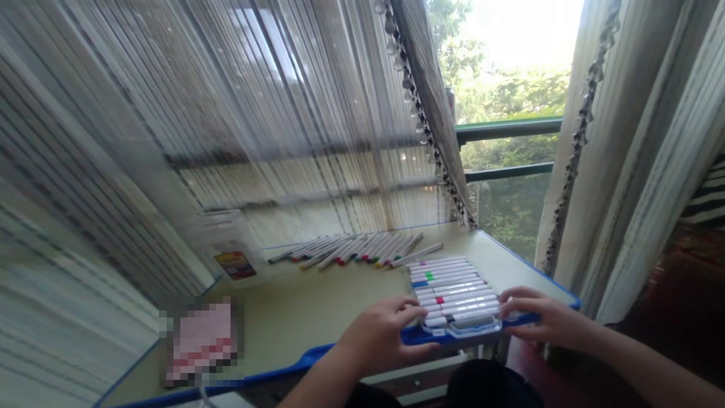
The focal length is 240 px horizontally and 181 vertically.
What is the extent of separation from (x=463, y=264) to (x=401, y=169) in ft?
1.103

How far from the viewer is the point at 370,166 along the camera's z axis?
590 mm

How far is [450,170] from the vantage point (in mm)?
530

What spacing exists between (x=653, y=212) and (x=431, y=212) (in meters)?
0.581

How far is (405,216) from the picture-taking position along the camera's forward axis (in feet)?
2.201

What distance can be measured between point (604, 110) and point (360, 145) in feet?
1.727

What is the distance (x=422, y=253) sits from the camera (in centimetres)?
50.8

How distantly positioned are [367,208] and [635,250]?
777mm

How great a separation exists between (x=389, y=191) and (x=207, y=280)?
0.469 m

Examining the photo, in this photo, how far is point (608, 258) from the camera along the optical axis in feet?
1.632

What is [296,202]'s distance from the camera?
0.619m

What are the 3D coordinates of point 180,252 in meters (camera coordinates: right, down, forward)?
(-0.340, 0.130, 0.534)

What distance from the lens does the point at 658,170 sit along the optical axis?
452 mm

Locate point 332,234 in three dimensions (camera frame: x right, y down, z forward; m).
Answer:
(-0.080, 0.116, 0.691)

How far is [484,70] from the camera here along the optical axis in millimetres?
6316

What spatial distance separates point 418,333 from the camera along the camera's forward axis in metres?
0.297

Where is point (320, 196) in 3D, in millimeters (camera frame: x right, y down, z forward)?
(-94, -19, 617)

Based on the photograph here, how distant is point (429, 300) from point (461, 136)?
1.734ft
